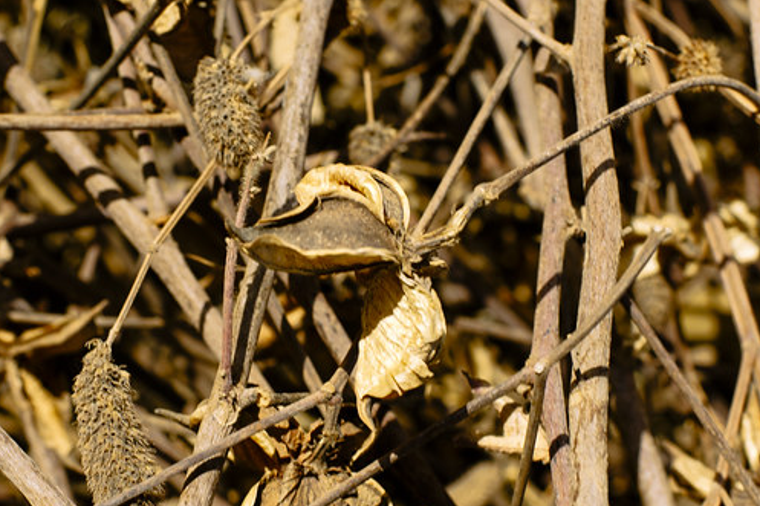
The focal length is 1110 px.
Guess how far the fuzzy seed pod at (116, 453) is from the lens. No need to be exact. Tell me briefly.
Approximately 5 inches.
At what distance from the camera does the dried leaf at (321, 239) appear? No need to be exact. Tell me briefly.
Estimated at 5 inches.
